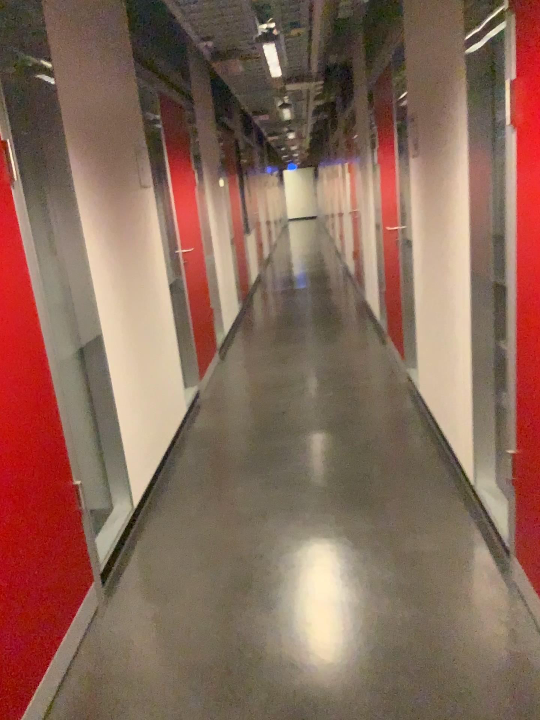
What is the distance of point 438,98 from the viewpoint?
2568 millimetres

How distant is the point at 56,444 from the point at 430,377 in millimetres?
2085

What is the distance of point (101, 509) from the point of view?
8.63ft

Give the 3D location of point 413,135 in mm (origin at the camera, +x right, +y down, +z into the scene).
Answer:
(761, -1142, 3172)

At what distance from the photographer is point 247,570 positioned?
90.7 inches

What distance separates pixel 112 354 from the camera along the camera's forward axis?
262 centimetres

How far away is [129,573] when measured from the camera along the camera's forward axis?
237 cm

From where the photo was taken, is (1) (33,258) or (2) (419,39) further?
(2) (419,39)

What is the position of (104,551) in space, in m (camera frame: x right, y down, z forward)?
(-0.67, 0.80, 2.43)

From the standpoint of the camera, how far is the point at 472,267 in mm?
2348

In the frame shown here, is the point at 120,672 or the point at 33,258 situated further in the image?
the point at 33,258

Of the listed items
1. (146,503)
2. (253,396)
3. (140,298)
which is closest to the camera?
(146,503)

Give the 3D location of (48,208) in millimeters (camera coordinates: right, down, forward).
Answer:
(-856, -558, 2336)

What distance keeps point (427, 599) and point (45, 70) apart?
2316mm

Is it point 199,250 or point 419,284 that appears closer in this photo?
point 419,284

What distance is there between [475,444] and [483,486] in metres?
0.18

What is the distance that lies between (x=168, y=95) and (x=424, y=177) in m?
2.07

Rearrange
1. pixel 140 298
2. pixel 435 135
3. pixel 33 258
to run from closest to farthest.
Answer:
1. pixel 33 258
2. pixel 435 135
3. pixel 140 298

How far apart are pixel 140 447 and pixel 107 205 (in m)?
1.16

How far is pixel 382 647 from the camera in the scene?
73.3 inches

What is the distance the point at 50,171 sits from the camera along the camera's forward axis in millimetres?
2289

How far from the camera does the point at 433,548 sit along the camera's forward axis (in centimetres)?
233

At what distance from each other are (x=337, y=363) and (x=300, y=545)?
98.5 inches
